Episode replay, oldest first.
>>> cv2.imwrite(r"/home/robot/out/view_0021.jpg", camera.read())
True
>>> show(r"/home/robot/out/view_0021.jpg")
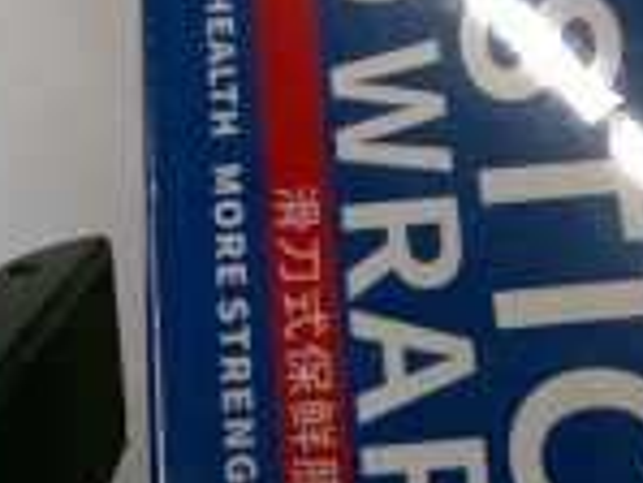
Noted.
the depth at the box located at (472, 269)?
Measured from the camera, the box located at (472, 269) is 83 millimetres away.

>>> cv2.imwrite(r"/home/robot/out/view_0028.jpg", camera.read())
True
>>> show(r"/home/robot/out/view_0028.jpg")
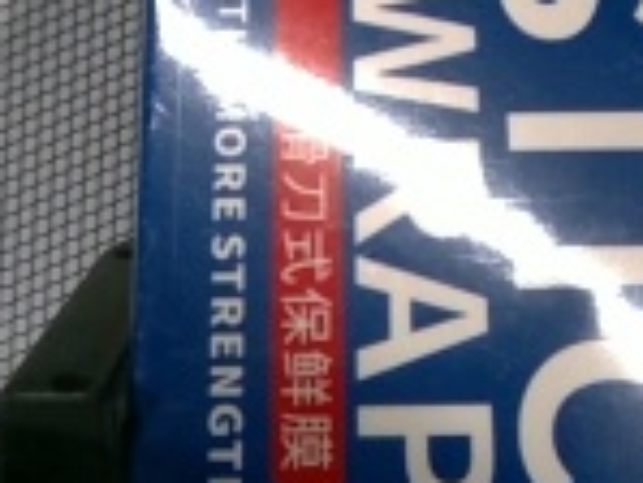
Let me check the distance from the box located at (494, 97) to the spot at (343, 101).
From the box located at (494, 97) to the spot at (343, 101) it is 12 millimetres.

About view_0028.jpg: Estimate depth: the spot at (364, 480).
The depth of the spot at (364, 480) is 70 millimetres.

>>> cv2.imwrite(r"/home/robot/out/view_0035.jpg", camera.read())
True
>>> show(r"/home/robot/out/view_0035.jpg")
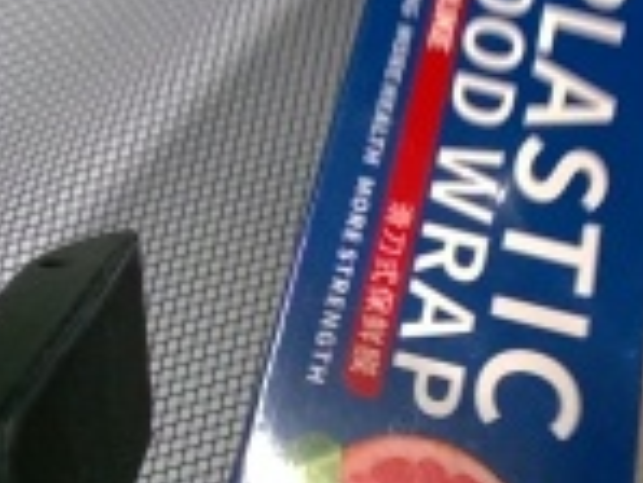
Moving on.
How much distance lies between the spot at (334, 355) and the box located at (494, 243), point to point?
The box located at (494, 243) lies at a distance from the spot at (334, 355) of about 28 millimetres.

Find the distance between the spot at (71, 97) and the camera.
The spot at (71, 97) is at a depth of 271 millimetres.

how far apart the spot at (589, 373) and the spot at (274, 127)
The spot at (589, 373) and the spot at (274, 127) are 149 millimetres apart.

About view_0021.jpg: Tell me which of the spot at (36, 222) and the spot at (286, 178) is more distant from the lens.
From the camera's viewpoint, the farther of the spot at (36, 222) and the spot at (286, 178) is the spot at (36, 222).

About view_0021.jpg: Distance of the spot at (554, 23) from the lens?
From the lens, the spot at (554, 23) is about 88 millimetres away.

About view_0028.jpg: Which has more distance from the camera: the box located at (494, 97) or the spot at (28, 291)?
Seen from the camera, of the spot at (28, 291) and the box located at (494, 97) the further one is the spot at (28, 291).

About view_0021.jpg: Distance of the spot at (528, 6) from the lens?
Measured from the camera, the spot at (528, 6) is 89 millimetres away.

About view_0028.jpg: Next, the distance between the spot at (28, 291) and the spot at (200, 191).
From the spot at (28, 291) to the spot at (200, 191) it is 142 millimetres.

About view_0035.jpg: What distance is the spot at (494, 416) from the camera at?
The spot at (494, 416) lies at roughly 124 millimetres from the camera.

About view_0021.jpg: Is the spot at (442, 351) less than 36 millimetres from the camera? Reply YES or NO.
NO

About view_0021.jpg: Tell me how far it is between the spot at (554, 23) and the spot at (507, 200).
The real-world distance between the spot at (554, 23) and the spot at (507, 200) is approximately 18 millimetres.

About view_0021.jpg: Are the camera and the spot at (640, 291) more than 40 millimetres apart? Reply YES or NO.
YES

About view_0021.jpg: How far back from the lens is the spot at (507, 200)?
Along the camera's viewing axis, the spot at (507, 200) is 84 millimetres out.

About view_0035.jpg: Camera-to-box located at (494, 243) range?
In camera coordinates, the box located at (494, 243) has a depth of 134 millimetres.

